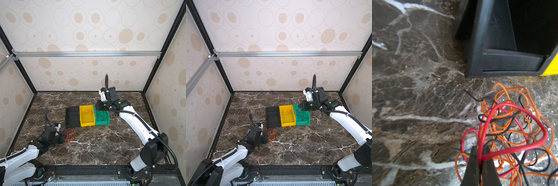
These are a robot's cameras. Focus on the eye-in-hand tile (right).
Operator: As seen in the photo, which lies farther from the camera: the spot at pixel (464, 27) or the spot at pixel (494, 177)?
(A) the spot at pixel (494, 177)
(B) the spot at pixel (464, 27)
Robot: (B) the spot at pixel (464, 27)
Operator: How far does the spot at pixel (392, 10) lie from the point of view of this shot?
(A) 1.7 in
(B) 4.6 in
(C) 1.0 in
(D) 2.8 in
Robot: (B) 4.6 in
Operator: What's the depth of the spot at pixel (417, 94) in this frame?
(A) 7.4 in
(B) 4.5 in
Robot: (B) 4.5 in
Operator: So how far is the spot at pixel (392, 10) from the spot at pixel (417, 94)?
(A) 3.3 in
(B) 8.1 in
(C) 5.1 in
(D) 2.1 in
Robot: (A) 3.3 in
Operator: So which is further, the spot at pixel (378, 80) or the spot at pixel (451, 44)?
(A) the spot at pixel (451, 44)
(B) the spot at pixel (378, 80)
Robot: (A) the spot at pixel (451, 44)
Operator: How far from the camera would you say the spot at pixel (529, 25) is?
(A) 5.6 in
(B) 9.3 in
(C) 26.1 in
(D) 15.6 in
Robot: (A) 5.6 in
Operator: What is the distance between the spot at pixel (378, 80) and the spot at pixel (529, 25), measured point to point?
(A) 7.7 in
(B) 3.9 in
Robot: (A) 7.7 in
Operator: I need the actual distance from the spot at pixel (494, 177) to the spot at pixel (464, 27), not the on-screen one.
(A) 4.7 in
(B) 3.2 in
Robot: (A) 4.7 in
